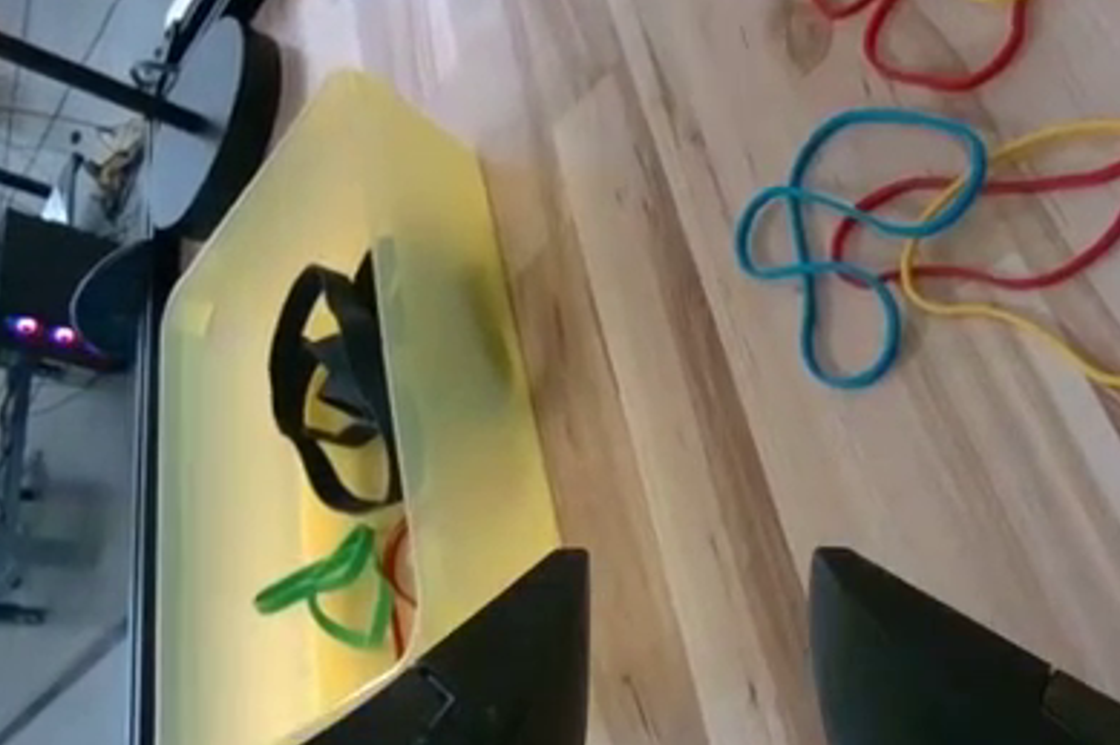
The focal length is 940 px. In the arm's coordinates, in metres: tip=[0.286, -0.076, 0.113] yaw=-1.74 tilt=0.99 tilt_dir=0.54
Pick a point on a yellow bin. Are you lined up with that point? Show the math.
Yellow bin: pixel (372, 182)
Where the gripper would land if lowered vertically: (1083, 666)
Gap right in the picture ≈ -0.194 m
Gap up in the picture ≈ 0.178 m
Picture right, in the arm's axes = (cos(yaw), sin(yaw)) = (cos(-1.74), sin(-1.74)) = (-0.168, -0.986)
Picture up, in the arm's axes = (-sin(yaw), cos(yaw)) = (0.986, -0.168)
Move = gap right * picture right + gap up * picture up = -0.194 * (-0.168, -0.986) + 0.178 * (0.986, -0.168) = (0.208, 0.161) m
New position = tip + move = (0.286, -0.076) + (0.208, 0.161) = (0.494, 0.085) m
Length of the move = sqrt(0.208^2 + 0.161^2) = 0.263 m
Lined up (within 0.02 m)? 0.263 >= 0.02, so no
